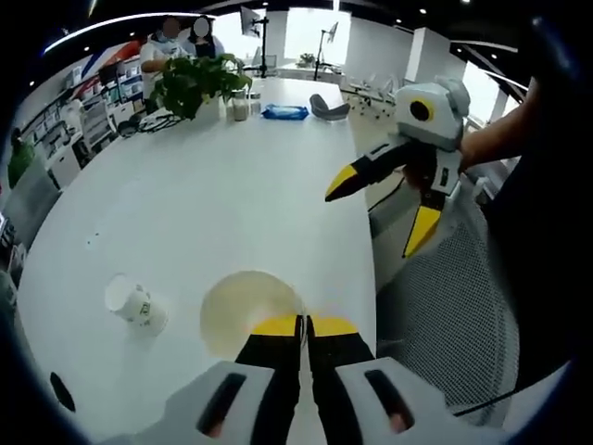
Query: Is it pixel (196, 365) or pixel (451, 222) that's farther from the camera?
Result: pixel (451, 222)
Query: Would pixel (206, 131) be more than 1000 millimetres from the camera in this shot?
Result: no
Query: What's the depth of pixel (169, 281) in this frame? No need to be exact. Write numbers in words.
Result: two hundred forty-six millimetres
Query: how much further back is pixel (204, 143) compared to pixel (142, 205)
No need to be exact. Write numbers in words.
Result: one hundred eighty-seven millimetres
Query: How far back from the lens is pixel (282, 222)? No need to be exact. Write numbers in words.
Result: three hundred forty-seven millimetres
